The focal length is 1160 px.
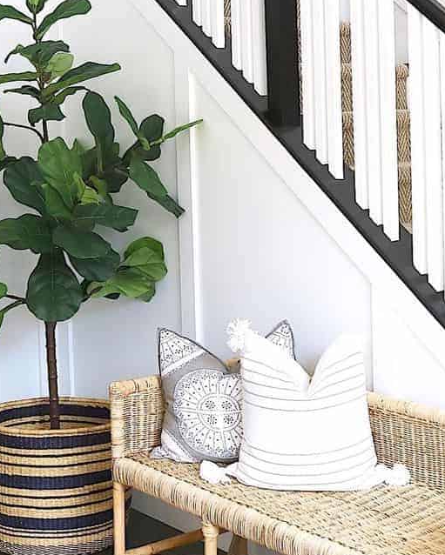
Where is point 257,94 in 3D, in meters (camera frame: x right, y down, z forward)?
(0.11, -0.55, 3.48)

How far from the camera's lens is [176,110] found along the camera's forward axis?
3820mm

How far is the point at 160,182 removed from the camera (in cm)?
376

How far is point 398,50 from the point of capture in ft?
15.2

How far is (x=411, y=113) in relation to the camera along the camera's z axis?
2865mm

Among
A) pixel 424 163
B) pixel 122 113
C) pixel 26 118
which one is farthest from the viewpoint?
pixel 26 118

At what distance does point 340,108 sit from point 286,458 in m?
0.98

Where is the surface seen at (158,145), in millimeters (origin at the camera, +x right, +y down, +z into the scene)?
(-204, -419, 3678)

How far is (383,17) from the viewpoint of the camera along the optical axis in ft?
9.80

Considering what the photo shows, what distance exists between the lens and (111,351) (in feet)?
14.0

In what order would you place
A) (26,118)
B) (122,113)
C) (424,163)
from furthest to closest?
(26,118)
(122,113)
(424,163)

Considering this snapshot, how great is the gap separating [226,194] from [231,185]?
0.12 feet

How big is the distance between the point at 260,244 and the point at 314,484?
89 cm

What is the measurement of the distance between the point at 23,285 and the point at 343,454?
1886 millimetres

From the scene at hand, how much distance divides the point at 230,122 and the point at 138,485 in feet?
3.78

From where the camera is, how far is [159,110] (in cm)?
391

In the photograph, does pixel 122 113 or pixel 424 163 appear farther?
pixel 122 113

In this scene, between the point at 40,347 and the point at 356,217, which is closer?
the point at 356,217

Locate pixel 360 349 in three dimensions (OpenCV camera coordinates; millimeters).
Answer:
(345, 180, 2903)

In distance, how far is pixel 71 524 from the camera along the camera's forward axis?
3706mm

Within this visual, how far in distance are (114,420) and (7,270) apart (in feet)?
4.18

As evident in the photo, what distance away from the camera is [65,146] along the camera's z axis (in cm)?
353

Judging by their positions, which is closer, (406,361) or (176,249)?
(406,361)
